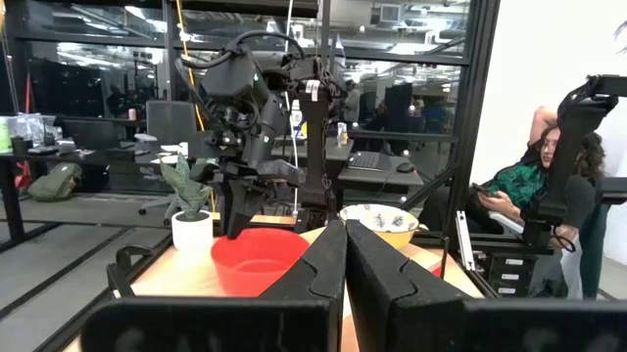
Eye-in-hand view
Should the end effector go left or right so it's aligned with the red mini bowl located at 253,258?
Left, judging by the image.

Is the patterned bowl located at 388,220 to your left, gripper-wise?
no

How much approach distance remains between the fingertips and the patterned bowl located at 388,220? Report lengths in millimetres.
Close to 382 mm.

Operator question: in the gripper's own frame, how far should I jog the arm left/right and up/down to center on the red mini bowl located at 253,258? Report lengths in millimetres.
The gripper should go 97 mm to the left and 193 mm down.

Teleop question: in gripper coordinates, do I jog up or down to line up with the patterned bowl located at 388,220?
You'd move down.

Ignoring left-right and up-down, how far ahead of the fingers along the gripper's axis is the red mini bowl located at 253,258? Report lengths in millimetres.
Roughly 271 mm ahead of the tips.

